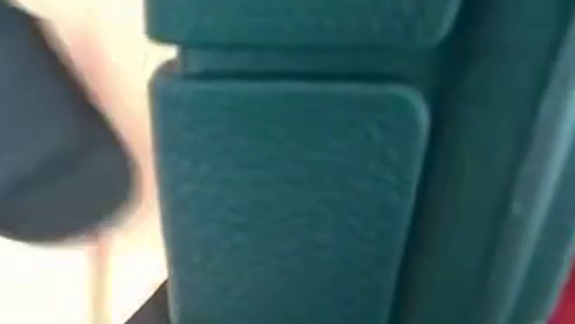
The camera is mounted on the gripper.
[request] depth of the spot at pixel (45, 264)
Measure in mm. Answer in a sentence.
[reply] The depth is 326 millimetres.
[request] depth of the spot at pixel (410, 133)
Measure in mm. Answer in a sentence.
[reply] The depth is 52 millimetres.
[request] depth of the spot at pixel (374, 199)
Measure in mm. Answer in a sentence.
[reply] The depth is 55 millimetres.
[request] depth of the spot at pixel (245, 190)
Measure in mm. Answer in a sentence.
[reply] The depth is 54 millimetres.
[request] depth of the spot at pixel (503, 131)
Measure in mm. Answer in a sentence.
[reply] The depth is 52 millimetres.
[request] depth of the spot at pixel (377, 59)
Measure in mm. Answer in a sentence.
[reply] The depth is 50 millimetres.
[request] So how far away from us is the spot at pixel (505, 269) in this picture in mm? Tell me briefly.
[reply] 57 millimetres, roughly.
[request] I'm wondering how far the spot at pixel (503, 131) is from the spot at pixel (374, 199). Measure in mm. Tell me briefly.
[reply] Estimated: 13 millimetres.
